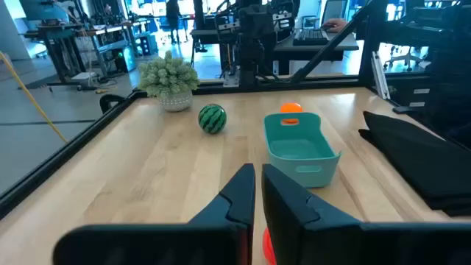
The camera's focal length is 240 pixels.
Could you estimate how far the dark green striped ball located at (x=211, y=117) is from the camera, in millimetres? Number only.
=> 490
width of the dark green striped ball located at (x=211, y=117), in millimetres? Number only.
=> 58
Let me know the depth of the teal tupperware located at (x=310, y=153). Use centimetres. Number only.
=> 42.2
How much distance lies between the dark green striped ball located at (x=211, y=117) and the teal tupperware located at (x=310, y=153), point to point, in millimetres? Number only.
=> 206
